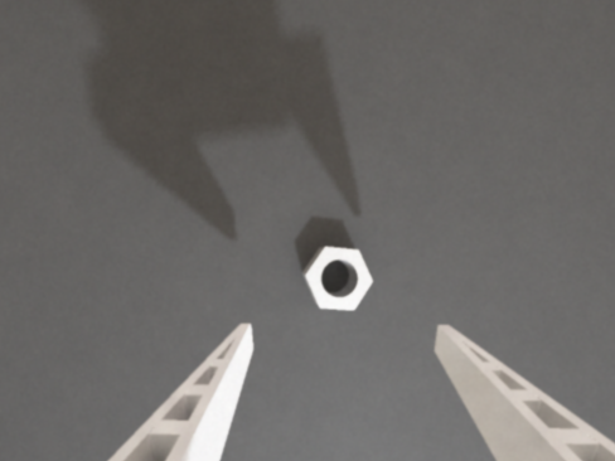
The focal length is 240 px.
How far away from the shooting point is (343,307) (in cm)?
12.8

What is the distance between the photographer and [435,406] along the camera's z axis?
0.147 m

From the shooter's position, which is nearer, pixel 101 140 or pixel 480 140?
pixel 101 140

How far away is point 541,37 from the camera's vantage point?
184mm

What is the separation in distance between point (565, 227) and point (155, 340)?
27.5cm

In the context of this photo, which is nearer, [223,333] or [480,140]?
[223,333]

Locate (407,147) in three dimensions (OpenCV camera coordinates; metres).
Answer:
(0.066, -0.055, 0.161)

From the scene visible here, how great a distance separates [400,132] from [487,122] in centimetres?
6.7

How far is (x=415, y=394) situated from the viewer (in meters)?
0.146

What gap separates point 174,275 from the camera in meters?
0.135

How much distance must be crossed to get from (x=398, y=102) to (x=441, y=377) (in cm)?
17.9

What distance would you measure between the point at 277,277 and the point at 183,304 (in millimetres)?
54

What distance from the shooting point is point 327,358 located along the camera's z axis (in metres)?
0.141

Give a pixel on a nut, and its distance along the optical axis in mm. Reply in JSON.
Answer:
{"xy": [352, 286], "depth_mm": 136}

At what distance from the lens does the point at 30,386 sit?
12.1 centimetres

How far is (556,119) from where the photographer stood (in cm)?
17.9

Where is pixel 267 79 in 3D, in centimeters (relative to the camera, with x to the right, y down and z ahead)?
(-2.5, -9.4, 15.2)

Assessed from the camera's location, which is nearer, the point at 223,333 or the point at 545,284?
the point at 223,333
